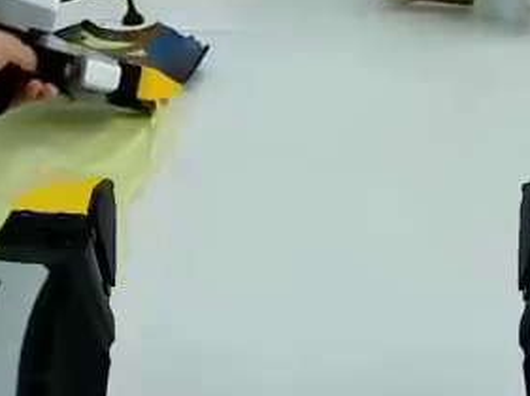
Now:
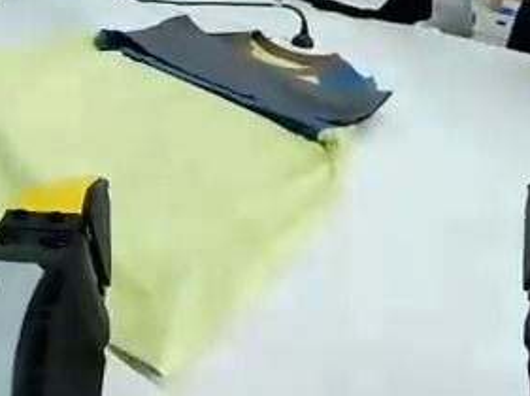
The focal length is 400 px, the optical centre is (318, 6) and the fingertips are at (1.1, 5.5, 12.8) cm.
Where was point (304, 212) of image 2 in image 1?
[137, 176]
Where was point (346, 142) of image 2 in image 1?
[175, 103]
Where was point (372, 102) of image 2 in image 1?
[193, 59]
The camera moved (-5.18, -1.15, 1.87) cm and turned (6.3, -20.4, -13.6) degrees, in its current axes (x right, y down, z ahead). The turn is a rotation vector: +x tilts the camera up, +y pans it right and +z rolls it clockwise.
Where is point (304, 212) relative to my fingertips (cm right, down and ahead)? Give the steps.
Same point in image 1: (137, 176)
Lens distortion: too large to triangulate
Estimated depth ≈ 22.2 cm
Right of the camera ≈ -0.9 cm
Down from the camera ≈ 12.7 cm
Offset = (right, down, depth) - fingertips = (-0.9, 12.7, 22.2) - (1.1, 5.5, 12.8) = (-2.0, 7.2, 9.4) cm
Between the fingers? no
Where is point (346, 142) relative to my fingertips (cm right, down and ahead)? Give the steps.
Same point in image 1: (175, 103)
Lens distortion: too large to triangulate
Estimated depth ≈ 31.3 cm
Right of the camera ≈ 2.2 cm
Down from the camera ≈ 11.2 cm
Offset = (right, down, depth) - fingertips = (2.2, 11.2, 31.3) - (1.1, 5.5, 12.8) = (1.1, 5.7, 18.5) cm
Between the fingers? no
